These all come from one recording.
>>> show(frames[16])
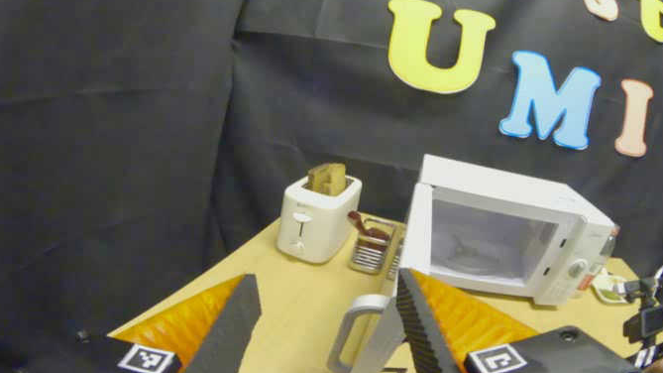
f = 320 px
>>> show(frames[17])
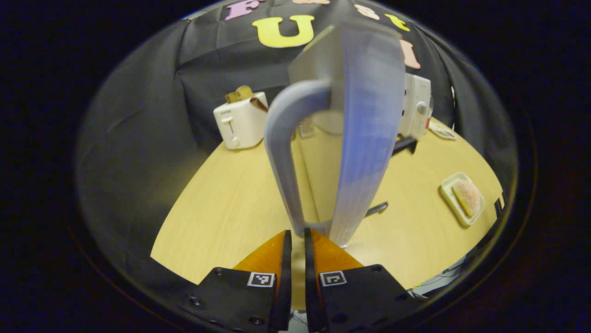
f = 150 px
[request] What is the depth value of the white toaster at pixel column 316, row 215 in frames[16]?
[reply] 63.5 cm, roughly.
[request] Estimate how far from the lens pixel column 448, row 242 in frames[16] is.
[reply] That's 66.6 cm.
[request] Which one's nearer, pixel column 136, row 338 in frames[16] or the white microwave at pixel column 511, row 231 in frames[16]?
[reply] Pixel column 136, row 338 in frames[16] is in front.
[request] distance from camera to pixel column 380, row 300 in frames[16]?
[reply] The camera is 29.4 cm from pixel column 380, row 300 in frames[16].
